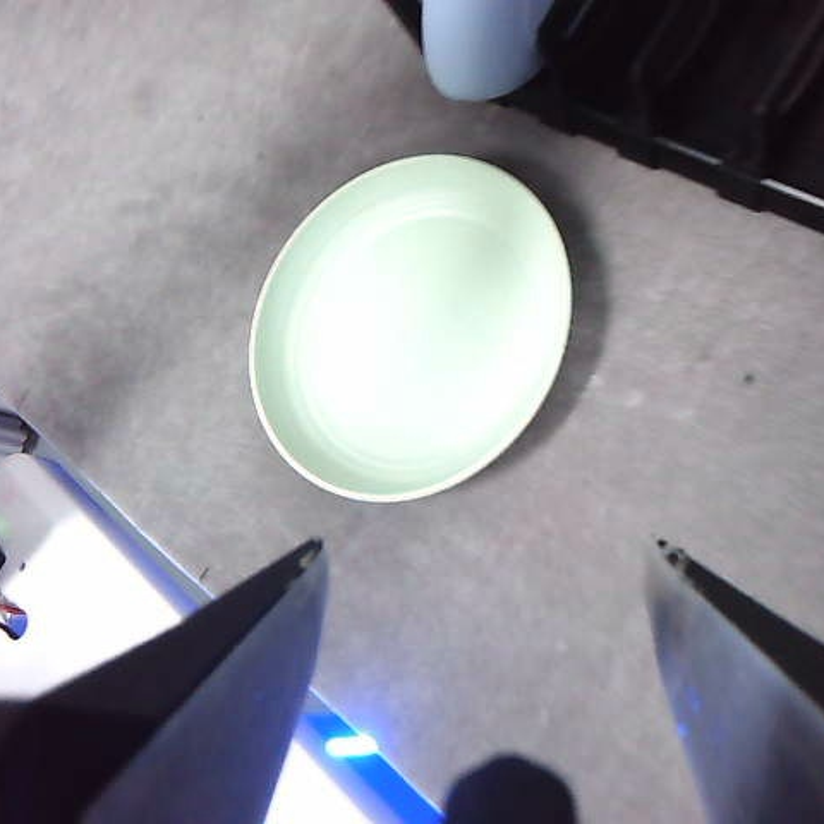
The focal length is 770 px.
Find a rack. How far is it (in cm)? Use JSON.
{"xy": [795, 103], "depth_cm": 37.7}
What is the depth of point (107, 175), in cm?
58.6
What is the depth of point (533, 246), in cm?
41.5
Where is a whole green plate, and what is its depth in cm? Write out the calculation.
Pixel: (412, 328)
Endpoints: (281, 458), (538, 201)
Size in pixels = sqrt((538 - 281)^2 + (458 - 201)^2) = 363 px
Actual size: about 19.9 cm
Depth = focal length * actual size / size in pixels = 770 * 19.9 / 363 = 42.2 cm
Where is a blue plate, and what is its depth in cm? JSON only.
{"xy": [478, 48], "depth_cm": 38.1}
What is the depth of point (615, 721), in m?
0.354
